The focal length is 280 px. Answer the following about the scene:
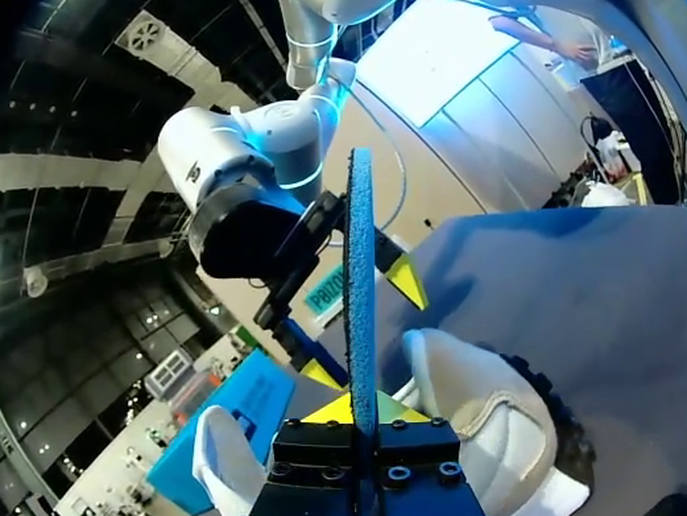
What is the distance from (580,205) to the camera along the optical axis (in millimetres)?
1527

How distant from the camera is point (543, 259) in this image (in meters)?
0.266

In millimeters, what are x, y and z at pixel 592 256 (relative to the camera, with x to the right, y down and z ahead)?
(241, -9, 191)

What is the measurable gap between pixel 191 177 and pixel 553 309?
1.192ft

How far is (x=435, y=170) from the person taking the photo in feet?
6.249

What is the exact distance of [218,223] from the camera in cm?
16.3

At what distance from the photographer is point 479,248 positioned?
1.509 ft

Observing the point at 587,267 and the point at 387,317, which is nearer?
the point at 587,267

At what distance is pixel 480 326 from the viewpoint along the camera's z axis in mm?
274

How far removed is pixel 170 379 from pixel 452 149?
353.1 cm

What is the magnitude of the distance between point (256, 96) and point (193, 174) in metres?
5.793

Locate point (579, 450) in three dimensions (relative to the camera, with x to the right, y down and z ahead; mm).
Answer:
(128, 102, 82)

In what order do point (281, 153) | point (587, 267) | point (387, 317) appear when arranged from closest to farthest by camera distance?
point (587, 267) → point (281, 153) → point (387, 317)

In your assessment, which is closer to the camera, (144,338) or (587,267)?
(587,267)

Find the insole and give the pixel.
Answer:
(361, 293)

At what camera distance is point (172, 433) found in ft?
19.433

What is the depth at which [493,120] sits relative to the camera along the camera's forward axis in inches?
70.90

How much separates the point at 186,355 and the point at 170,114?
4.216m
